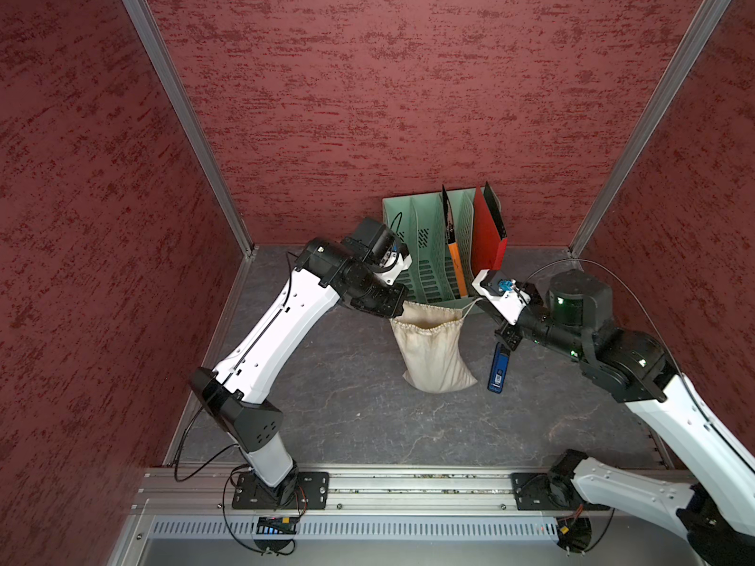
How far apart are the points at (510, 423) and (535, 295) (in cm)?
44.8
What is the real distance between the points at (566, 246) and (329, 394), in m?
0.981
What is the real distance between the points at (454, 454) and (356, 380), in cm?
30.4
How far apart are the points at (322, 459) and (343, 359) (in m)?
0.256
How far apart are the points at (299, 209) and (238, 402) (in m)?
0.836
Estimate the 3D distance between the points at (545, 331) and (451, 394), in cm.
46.4
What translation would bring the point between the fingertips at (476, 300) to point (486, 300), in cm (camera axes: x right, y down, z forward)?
1.1, -0.2, -2.9
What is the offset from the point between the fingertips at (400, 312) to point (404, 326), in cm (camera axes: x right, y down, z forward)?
0.8, 2.4, -4.9
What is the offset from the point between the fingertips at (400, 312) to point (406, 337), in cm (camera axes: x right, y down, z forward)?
1.3, 4.8, -2.6
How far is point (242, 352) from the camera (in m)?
0.441
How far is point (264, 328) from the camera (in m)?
0.449
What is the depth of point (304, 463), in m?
0.796
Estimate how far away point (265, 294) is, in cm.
110.2
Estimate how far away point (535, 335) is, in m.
0.515
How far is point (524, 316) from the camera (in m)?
0.529
